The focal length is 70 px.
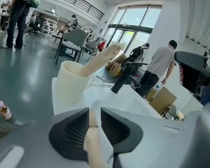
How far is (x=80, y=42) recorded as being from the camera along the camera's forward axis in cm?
104.5

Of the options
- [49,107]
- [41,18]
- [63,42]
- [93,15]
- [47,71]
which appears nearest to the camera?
[49,107]

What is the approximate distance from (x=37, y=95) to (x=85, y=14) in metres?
6.280

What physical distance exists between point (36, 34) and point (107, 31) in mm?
4806

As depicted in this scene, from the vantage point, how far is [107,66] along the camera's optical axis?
2.903 meters

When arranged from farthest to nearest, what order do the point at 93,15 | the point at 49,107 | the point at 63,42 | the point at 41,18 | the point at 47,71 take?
the point at 93,15 → the point at 41,18 → the point at 63,42 → the point at 47,71 → the point at 49,107

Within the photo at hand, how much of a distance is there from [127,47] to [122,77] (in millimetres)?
3747

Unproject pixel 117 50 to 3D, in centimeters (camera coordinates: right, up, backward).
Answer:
(2.6, 6.1, -11.8)

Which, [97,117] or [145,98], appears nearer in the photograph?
[97,117]

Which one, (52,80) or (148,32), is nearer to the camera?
(52,80)

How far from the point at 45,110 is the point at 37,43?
2380mm

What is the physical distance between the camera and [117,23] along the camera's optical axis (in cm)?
376.5

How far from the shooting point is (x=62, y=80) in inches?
5.37

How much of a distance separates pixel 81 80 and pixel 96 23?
678.9cm

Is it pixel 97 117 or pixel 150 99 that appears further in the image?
pixel 150 99

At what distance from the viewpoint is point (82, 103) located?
0.209m

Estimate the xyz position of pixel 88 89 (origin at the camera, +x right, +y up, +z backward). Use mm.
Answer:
(-69, -23, -282)

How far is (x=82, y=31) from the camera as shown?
0.893 meters

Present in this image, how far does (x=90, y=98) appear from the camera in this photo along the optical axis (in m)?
0.250

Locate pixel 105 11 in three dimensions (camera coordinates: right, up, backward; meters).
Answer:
(0.293, 6.299, -4.049)

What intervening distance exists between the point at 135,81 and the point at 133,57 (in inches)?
76.40

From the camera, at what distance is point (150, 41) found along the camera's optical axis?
228.2 cm

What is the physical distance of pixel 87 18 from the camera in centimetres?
382.8
